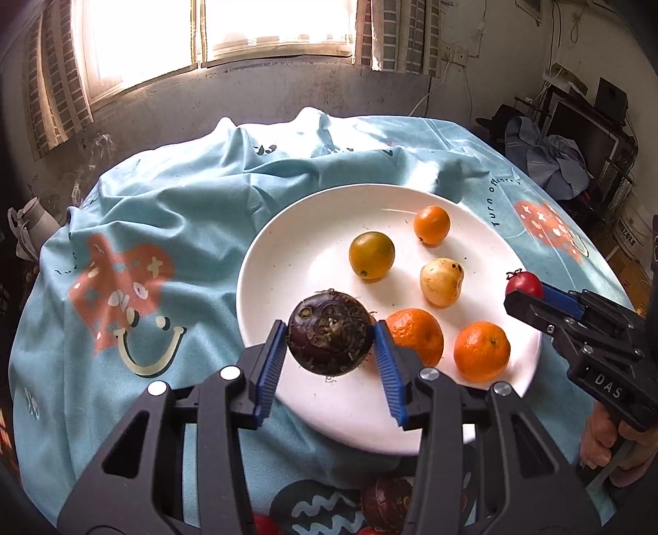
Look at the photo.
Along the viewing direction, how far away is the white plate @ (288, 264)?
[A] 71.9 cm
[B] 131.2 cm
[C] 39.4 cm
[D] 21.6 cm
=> [D]
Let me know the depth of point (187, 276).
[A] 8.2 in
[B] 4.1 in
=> [A]
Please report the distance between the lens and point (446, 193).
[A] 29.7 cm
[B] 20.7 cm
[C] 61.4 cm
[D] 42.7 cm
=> [A]
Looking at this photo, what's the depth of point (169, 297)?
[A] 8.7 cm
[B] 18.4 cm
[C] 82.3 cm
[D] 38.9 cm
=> [B]
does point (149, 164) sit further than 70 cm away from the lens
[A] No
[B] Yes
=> [A]
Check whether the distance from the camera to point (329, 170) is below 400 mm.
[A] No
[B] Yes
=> [B]
